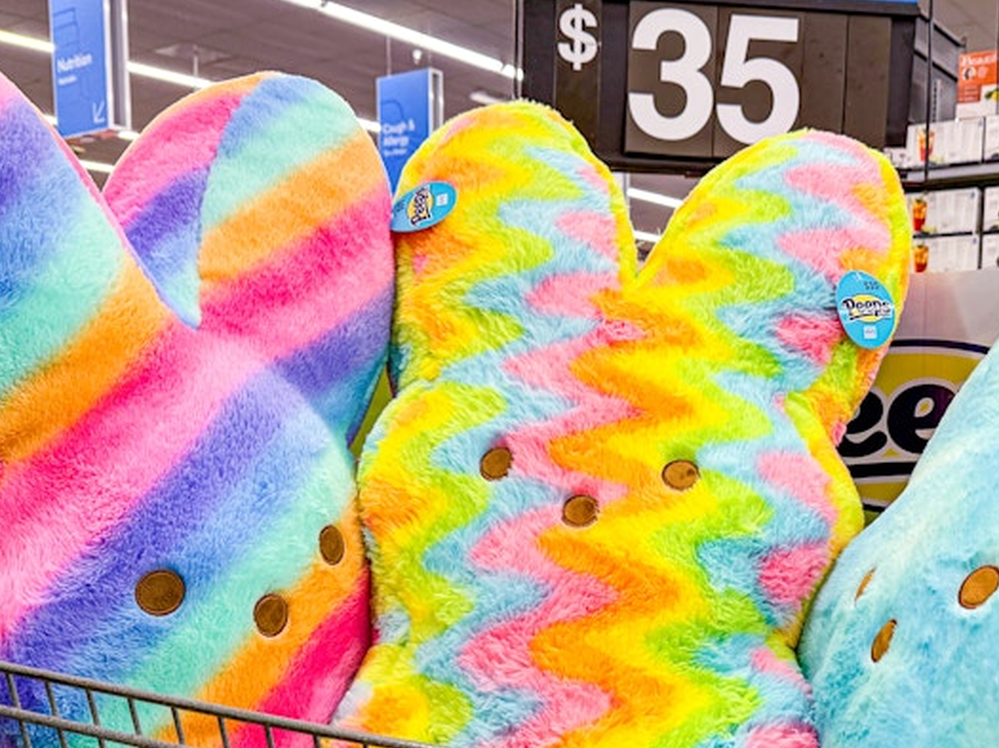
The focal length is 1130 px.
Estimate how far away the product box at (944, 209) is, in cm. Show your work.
Opposite edges: (910, 215), (979, 210)
True size ≈ 19.6 cm
Size in pixels = √((979 - 910)² + (215 - 210)²) = 69 px
Depth = focal length · true size / size in pixels = 1130 · 19.6 / 69 = 321.0 cm
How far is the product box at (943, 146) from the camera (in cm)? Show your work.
Opposite edges: (905, 147), (983, 138)
True size ≈ 22.4 cm
Size in pixels = √((983 - 905)² + (147 - 138)²) = 79 px
Depth = focal length · true size / size in pixels = 1130 · 22.4 / 79 = 320.4 cm
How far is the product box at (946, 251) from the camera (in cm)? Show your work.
Opposite edges: (914, 255), (978, 253)
True size ≈ 18.6 cm
Size in pixels = √((978 - 914)² + (255 - 253)²) = 64 px
Depth = focal length · true size / size in pixels = 1130 · 18.6 / 64 = 328.4 cm
